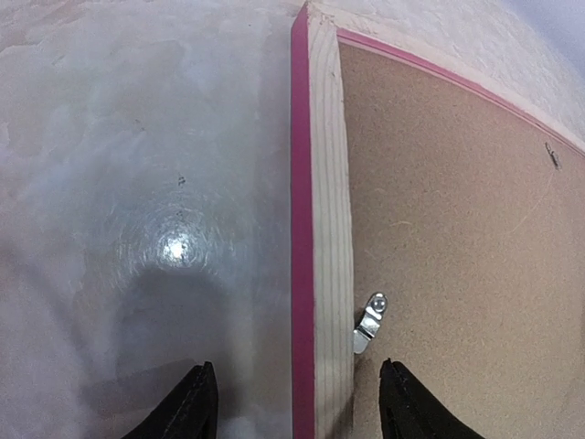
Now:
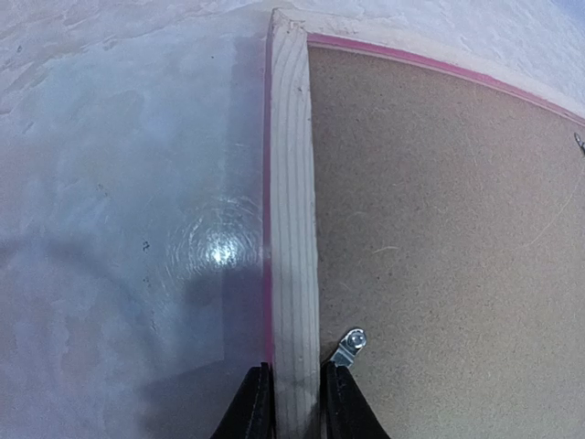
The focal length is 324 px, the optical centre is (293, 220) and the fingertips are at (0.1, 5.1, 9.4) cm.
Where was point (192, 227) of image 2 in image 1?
[227, 168]
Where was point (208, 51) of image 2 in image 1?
[246, 20]
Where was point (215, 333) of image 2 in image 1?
[245, 271]
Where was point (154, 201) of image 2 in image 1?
[192, 141]
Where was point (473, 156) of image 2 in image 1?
[466, 152]
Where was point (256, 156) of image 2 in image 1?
[285, 113]
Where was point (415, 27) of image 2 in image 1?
[417, 32]
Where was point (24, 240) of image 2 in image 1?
[43, 169]
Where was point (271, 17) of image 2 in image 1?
[303, 7]
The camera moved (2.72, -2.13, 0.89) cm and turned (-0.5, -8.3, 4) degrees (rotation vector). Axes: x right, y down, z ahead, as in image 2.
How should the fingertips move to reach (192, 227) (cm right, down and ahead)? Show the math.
Match in image 1: (227, 168)
Lens distortion: small
With the camera's turn undone = (227, 168) rotated by (0.5, 8.3, -4) degrees = (271, 169)
Parallax in x = 271 − 192 = 79 px
Pixels from centre = 271 − 293 = -22 px
Depth = (focal length × move right − pixels from centre × move ahead) ÷ parallax = (324 × 2.72 − (-22) × 0.89) ÷ 79 = (881.28 − (-19.58)) ÷ 79 = 900.86 ÷ 79 = 11.4 cm
Right of the camera ≈ -3.7 cm
Down from the camera ≈ 0.3 cm
From the fingertips = (right, down, depth) − fingertips = (-3.7, 0.3, 11.4) − (0.1, 5.1, 9.4) = (-3.8, -4.8, 2.0) cm
Is that point where the fingertips would close? no
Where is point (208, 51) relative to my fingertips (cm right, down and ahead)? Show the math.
Match in image 1: (246, 20)
Lens distortion: large, but it has little effect on this depth
With the camera's turn undone = (246, 20) rotated by (0.5, 8.3, -4) degrees = (279, 21)
Parallax in x = 279 − 208 = 71 px
Pixels from centre = 279 − 293 = -14 px
Depth = (focal length × move right − pixels from centre × move ahead) ÷ parallax = (324 × 2.72 − (-14) × 0.89) ÷ 71 = (881.28 − (-12.46)) ÷ 71 = 893.74 ÷ 71 = 12.6 cm
Right of the camera ≈ -3.7 cm
Down from the camera ≈ -7.4 cm
From the fingertips = (right, down, depth) − fingertips = (-3.7, -7.4, 12.6) − (0.1, 5.1, 9.4) = (-3.8, -12.5, 3.2) cm
Is that point where the fingertips would close? no
